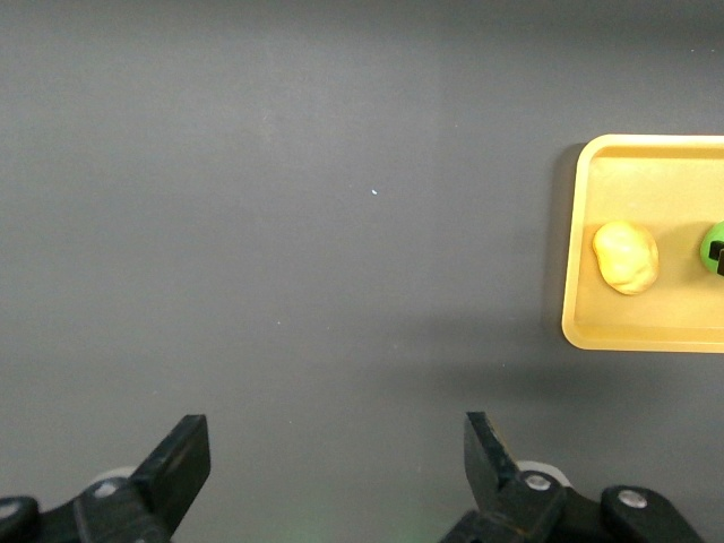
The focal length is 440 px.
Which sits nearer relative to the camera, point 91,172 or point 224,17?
point 224,17

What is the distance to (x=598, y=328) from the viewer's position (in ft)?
1.87

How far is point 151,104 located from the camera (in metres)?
0.55

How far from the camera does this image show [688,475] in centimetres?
60.8

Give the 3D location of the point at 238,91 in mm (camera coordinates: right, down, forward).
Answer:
(-159, -232, 545)

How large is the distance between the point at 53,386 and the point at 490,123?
69.9cm

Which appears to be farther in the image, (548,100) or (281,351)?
(281,351)

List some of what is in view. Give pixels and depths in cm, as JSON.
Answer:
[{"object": "tray", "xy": [635, 329], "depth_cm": 56.9}]

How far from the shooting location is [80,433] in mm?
634

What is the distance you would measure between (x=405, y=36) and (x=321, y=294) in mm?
337

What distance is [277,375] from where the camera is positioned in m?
0.61

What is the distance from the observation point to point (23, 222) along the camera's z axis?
1.914ft

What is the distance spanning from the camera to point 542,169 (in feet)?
1.79

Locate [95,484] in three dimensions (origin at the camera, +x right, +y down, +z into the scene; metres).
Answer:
(-0.066, 0.051, 0.106)

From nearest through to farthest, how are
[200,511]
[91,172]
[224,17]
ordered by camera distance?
[224,17] < [91,172] < [200,511]

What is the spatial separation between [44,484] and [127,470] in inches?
5.26

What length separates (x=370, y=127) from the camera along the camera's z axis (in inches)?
21.50

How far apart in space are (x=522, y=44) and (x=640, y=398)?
0.49 m
